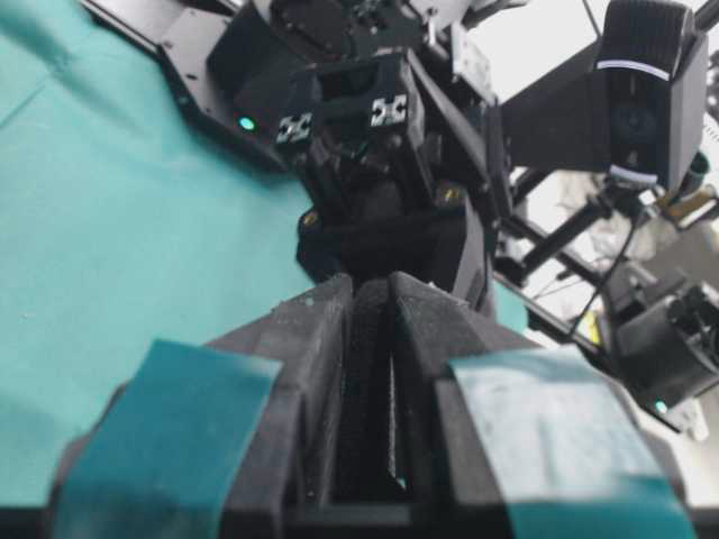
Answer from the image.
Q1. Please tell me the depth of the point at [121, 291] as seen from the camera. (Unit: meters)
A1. Its depth is about 0.465m.

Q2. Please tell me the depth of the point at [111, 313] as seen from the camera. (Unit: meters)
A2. Its depth is about 0.448m.

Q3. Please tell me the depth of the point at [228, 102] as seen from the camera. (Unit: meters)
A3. Its depth is about 0.646m.

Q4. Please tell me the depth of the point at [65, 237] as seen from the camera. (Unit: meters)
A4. Its depth is about 0.463m.

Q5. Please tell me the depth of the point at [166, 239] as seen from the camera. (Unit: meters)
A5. Its depth is about 0.523m.

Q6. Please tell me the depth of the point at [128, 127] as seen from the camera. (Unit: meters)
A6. Its depth is about 0.570m.

